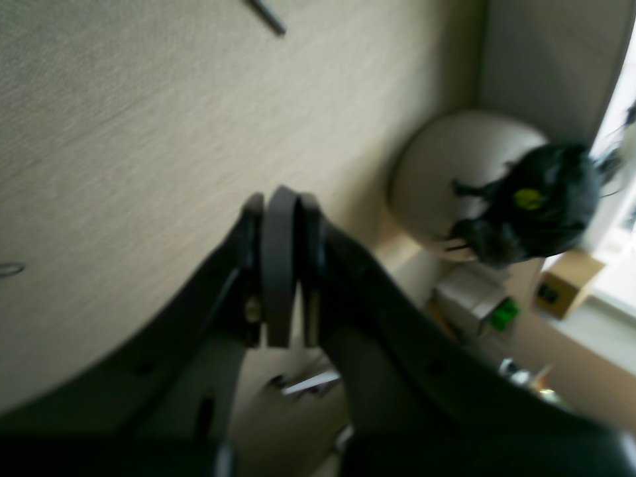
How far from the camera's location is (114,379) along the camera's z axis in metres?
0.053

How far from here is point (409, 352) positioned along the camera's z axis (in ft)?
0.205

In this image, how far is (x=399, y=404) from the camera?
63mm

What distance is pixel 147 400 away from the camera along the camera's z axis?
0.165 ft

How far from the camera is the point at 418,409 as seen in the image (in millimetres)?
57

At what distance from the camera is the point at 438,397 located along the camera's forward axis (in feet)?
0.178

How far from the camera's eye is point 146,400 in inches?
1.97
